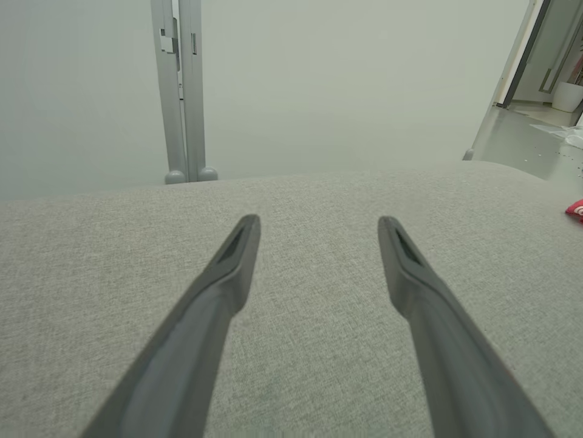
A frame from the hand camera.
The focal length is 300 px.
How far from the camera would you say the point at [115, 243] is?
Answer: 229 mm
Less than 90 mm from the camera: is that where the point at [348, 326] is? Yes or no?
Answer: no
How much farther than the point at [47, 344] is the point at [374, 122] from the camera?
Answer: 637 mm
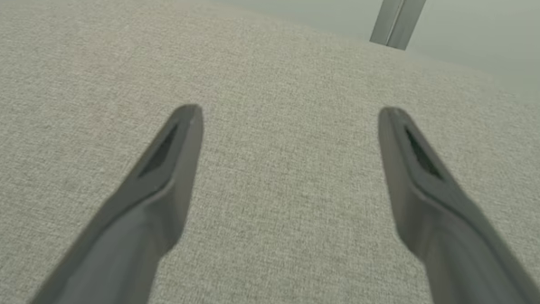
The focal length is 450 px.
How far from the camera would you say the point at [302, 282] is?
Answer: 230 mm
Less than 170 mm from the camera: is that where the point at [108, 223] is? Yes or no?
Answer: yes
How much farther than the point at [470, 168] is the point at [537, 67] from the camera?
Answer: 497 mm
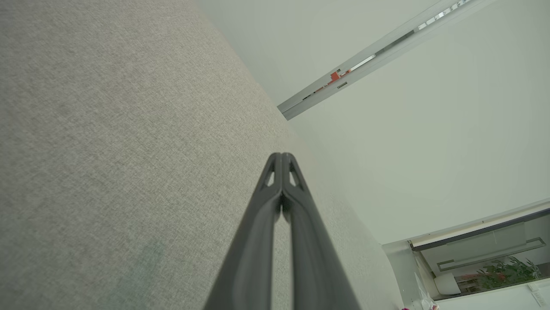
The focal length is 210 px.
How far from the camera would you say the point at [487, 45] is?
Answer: 589 mm
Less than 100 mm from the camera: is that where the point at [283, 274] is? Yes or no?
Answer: no
